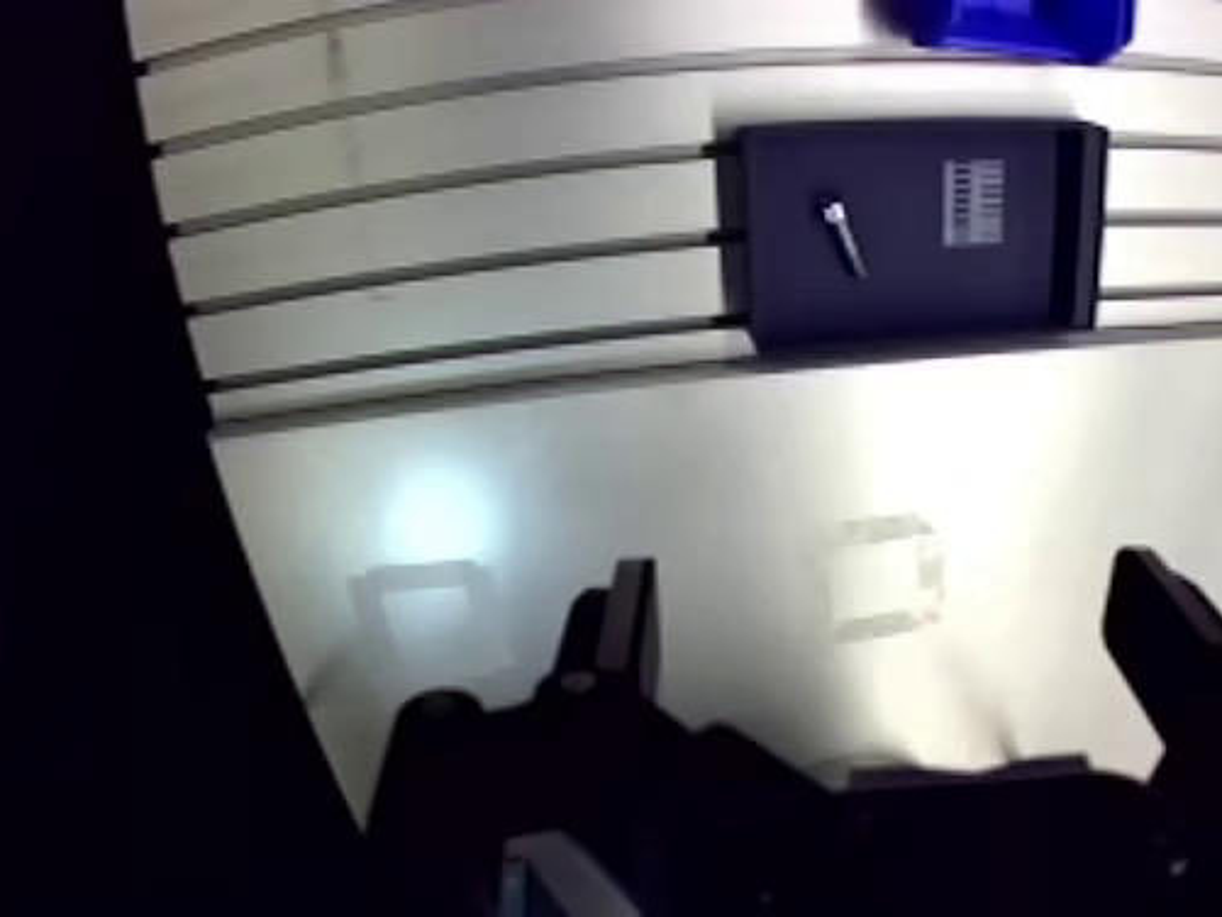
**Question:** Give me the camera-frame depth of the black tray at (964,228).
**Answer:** 20.4 inches

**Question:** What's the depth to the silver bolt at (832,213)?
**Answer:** 19.5 inches

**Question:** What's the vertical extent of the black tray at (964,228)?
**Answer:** 1.0 inches

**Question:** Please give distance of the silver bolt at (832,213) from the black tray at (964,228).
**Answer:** 3.3 inches

